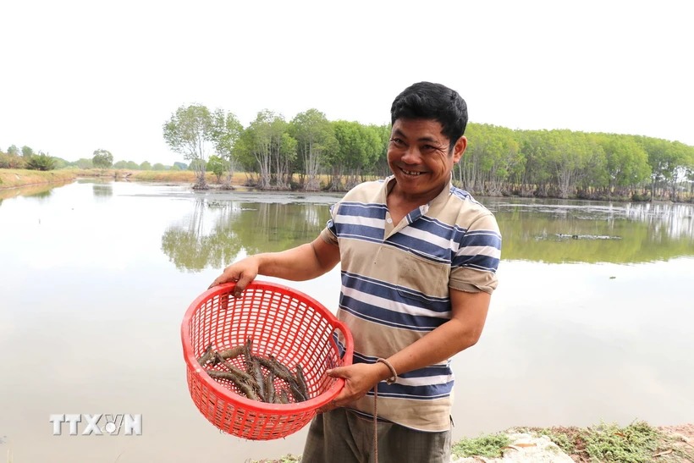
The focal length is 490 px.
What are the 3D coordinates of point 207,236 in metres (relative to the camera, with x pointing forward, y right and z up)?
(11.77, -3.35, -0.12)

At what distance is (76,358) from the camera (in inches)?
170

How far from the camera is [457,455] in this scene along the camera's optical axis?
2842 millimetres

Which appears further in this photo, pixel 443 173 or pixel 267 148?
pixel 267 148

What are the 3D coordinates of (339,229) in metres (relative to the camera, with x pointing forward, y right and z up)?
(1.68, -0.02, 0.01)

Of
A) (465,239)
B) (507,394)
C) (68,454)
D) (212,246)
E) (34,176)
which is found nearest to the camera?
(465,239)

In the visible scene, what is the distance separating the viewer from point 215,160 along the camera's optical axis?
5731 cm

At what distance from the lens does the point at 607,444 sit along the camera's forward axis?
10.0 feet

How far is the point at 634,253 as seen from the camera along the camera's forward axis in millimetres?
12500

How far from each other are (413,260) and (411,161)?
29 cm

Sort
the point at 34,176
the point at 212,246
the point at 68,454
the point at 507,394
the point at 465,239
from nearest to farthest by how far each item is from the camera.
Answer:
the point at 465,239
the point at 68,454
the point at 507,394
the point at 212,246
the point at 34,176

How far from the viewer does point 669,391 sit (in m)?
4.44

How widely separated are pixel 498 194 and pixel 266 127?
87.4ft

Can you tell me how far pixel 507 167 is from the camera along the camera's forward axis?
5022cm

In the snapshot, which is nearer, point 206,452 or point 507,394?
point 206,452

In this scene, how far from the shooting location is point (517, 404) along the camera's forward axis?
3973mm

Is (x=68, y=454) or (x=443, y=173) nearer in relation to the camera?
(x=443, y=173)

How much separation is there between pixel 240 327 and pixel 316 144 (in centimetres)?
4146

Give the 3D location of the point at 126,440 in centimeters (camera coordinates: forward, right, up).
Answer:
(322, -145, -138)

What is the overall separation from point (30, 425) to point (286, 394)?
7.95 feet

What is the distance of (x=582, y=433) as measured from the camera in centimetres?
323

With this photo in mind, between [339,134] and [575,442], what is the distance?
4309 cm

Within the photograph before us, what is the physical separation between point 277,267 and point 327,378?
17.5 inches
